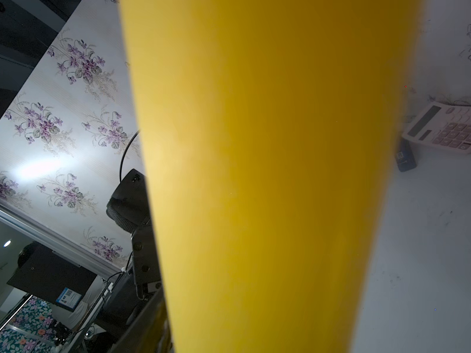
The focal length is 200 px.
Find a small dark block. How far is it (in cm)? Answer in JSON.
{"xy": [405, 157], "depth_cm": 53.6}
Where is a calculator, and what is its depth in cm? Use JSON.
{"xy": [454, 128], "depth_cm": 49.6}
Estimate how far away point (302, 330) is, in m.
0.064
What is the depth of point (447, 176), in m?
0.459
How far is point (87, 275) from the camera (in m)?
0.791
